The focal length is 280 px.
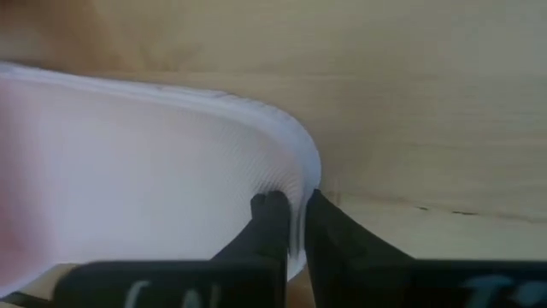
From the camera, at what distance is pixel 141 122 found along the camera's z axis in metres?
0.134

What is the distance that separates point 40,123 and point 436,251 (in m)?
0.207

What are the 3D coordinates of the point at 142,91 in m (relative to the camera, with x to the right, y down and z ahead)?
(-0.061, -0.029, 0.128)

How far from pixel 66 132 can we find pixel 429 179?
0.179 metres

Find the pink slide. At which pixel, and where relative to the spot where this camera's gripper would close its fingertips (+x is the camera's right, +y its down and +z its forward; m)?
(128,171), offset (-0.088, -0.009, 0.037)

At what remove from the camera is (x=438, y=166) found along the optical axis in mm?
100

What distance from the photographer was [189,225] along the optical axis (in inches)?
5.72

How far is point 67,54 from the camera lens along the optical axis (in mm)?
136

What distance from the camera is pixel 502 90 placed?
0.088 m

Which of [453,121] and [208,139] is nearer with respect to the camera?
[453,121]

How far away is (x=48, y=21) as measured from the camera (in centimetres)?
13.4

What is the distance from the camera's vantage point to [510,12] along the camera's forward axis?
0.082m

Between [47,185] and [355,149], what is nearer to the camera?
[355,149]

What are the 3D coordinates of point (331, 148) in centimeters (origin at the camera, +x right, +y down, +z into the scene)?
(2.3, -0.2, 10.9)

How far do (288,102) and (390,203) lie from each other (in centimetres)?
5.6

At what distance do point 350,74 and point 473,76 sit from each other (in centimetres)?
3.9

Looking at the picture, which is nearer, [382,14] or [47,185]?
[382,14]

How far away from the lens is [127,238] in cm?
16.2
